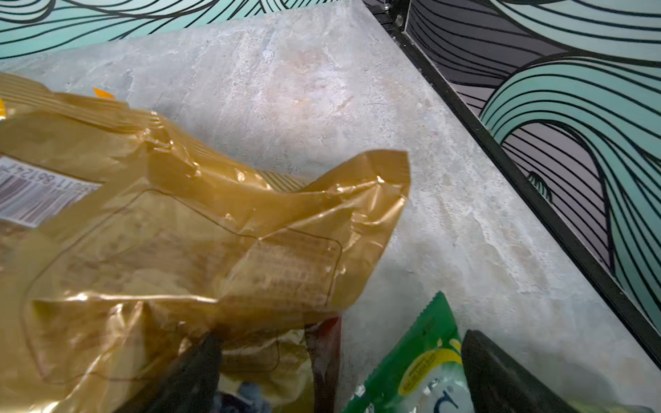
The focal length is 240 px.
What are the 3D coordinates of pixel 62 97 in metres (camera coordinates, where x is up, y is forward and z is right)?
(0.050, 0.127, -0.133)

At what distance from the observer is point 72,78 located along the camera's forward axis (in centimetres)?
28.3

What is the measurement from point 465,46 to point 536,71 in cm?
10.1

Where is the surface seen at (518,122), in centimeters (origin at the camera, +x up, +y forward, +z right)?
(8.6, 26.0, 20.6)

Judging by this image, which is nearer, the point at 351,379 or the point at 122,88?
the point at 351,379

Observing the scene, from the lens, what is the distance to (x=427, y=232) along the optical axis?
18.3 cm

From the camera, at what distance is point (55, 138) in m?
0.115

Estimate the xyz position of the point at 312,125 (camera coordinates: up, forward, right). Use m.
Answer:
(0.074, 0.241, -0.017)

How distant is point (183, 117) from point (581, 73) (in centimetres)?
36.3

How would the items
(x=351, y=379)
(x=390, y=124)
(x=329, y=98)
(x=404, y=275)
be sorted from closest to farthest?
(x=351, y=379), (x=404, y=275), (x=390, y=124), (x=329, y=98)

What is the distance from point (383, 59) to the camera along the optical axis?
0.290 metres

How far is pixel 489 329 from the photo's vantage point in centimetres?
15.1

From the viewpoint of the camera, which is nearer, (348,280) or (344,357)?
(348,280)

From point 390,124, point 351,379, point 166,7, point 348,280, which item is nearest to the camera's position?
point 348,280

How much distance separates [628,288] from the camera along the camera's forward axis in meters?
0.199

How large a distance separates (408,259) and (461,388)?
0.082 meters

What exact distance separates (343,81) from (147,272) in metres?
0.254

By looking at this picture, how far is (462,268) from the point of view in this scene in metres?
0.170

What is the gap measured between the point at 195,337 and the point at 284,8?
0.419 meters

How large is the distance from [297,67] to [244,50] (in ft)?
0.246

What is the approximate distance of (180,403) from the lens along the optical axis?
0.244 feet

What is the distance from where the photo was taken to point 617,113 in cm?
18.1

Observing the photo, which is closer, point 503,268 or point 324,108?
point 503,268
